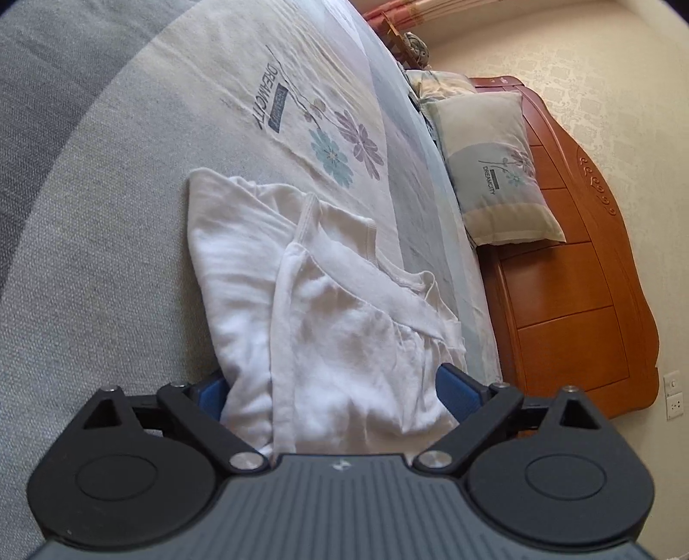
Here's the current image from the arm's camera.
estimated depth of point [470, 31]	172.0 centimetres.
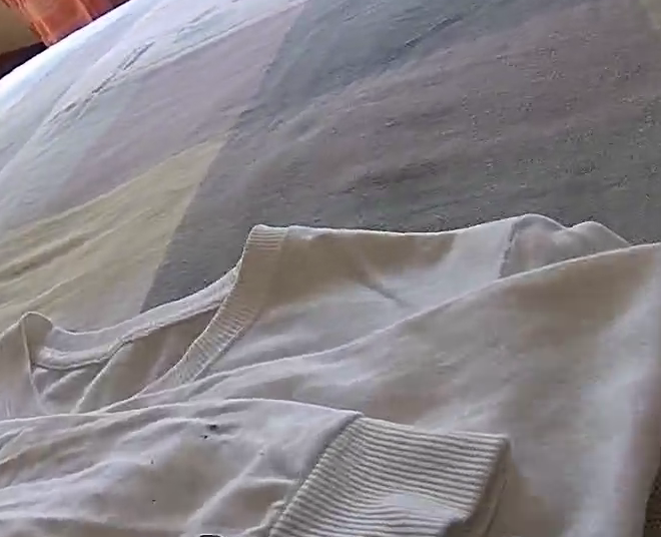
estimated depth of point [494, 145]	29.6 centimetres.
